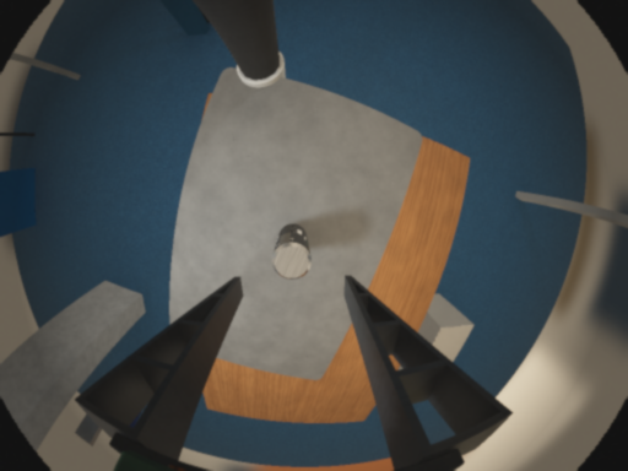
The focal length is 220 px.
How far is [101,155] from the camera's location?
3.363ft

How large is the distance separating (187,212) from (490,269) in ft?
7.246

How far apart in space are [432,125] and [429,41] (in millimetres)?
753

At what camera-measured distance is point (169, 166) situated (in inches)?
44.48

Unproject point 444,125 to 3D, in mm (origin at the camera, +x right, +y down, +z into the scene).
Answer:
(906, -761, 1200)

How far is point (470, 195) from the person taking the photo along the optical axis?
134.0 centimetres

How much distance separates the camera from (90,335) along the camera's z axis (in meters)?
0.724

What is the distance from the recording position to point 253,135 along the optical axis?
361 mm

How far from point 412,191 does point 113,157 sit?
1.848m

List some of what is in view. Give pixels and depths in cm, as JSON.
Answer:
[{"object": "can", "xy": [292, 253], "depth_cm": 28.2}]

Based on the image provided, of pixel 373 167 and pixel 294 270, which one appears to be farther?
pixel 373 167

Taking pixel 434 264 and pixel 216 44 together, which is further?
pixel 216 44

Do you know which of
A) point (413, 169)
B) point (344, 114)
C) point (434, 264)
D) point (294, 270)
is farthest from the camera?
point (434, 264)

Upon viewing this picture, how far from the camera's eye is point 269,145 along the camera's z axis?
369 millimetres

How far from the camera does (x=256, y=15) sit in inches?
5.21

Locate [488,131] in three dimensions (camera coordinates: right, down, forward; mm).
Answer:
(1403, -832, 1224)

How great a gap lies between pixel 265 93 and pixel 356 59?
1.167m

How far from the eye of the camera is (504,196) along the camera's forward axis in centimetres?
137.1
